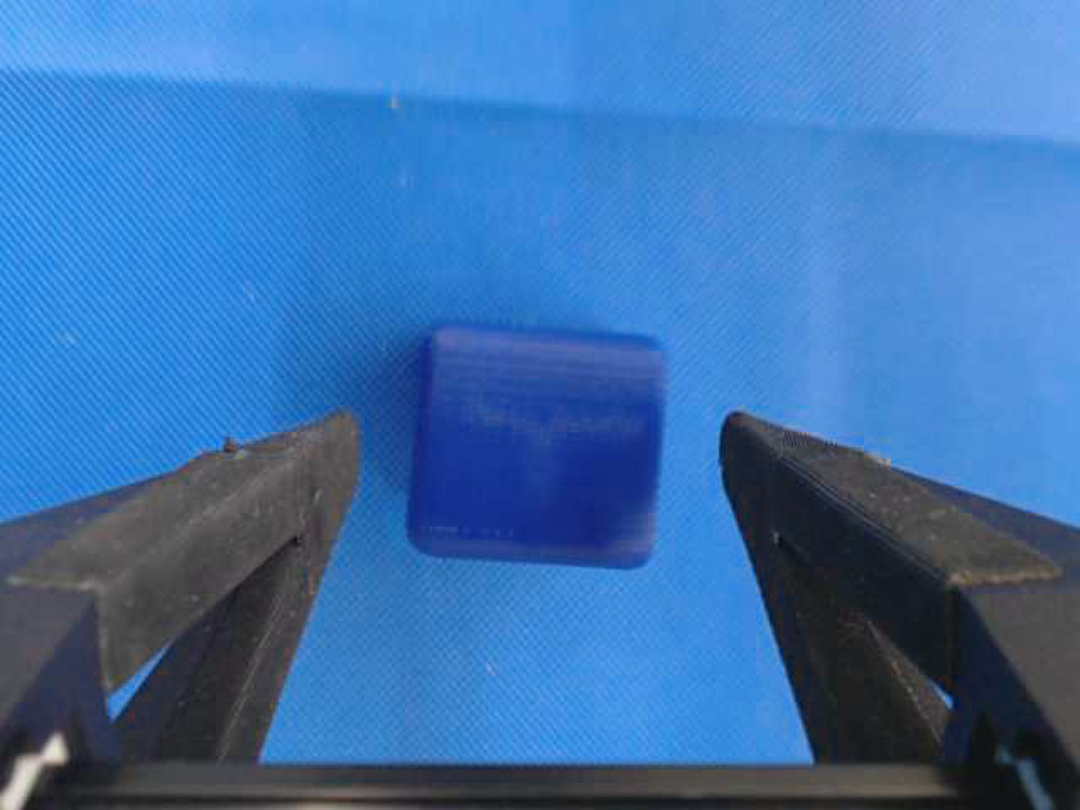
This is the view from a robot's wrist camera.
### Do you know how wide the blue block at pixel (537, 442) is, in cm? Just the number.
4.0

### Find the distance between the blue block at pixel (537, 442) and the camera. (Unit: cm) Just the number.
17.5

